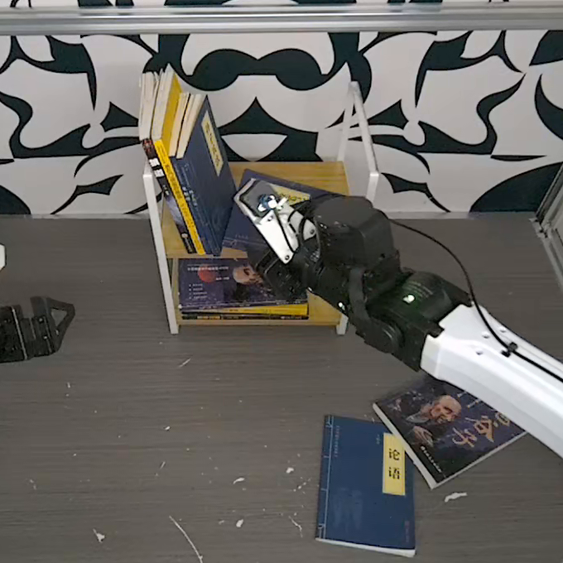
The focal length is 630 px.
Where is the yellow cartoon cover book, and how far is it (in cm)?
(175, 177), 79.3 cm
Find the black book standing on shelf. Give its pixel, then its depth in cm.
(154, 161), 77.2 cm
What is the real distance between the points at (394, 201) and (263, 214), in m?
0.679
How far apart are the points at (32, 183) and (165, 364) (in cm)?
46.9
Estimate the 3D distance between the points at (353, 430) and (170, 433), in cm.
27.6
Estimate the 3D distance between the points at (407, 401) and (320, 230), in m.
0.476
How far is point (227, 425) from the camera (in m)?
0.956
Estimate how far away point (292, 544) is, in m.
0.851
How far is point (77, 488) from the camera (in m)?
0.896
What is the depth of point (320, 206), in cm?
60.6
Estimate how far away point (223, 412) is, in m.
0.965
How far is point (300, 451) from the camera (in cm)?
93.1
